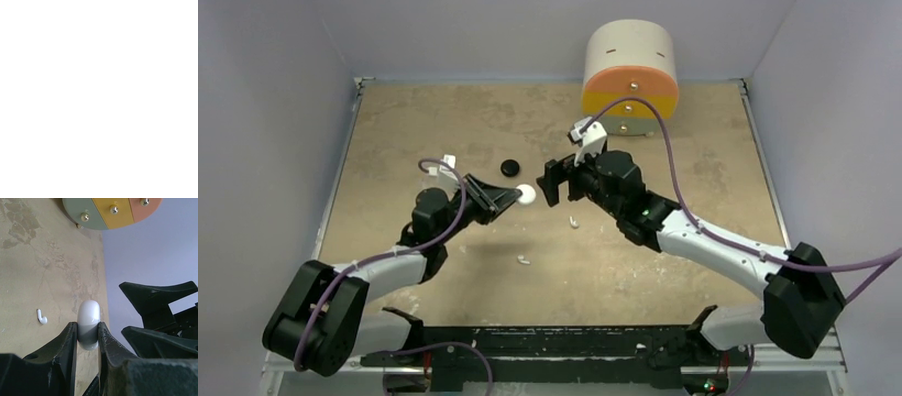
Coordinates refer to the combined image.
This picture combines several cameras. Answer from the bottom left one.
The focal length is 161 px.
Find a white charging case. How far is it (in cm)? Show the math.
Position in the image: (88, 322)
Endpoints: (88, 300), (88, 350)
Size in the image = 350 - 300 = 50 px
Actual size ≈ 4.6 cm
Depth = focal length * actual size / size in the image = 161 * 4.6 / 50 = 14.8 cm
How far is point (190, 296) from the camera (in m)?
0.694
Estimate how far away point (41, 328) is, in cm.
31.4
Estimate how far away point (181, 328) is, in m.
0.238
